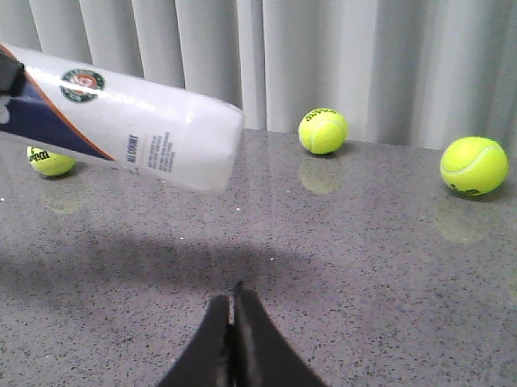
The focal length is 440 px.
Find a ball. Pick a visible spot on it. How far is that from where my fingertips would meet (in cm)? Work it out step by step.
Where the fingertips would meet: at (237, 326), depth ≈ 11.7 cm
Ball: at (474, 168), depth ≈ 48.4 cm
Forward = object depth - fingertip depth = 48.4 - 11.7 = 36.7 cm
Right of the fingertips ≈ 26.6 cm
Down from the fingertips ≈ -7.2 cm
Total distance = √(forward² + right² + down²) = √(36.7² + 26.6² + (-7.2)²) = 45.9 cm
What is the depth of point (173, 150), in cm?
30.3
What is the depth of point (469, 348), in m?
0.326
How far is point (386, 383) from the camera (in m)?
0.305
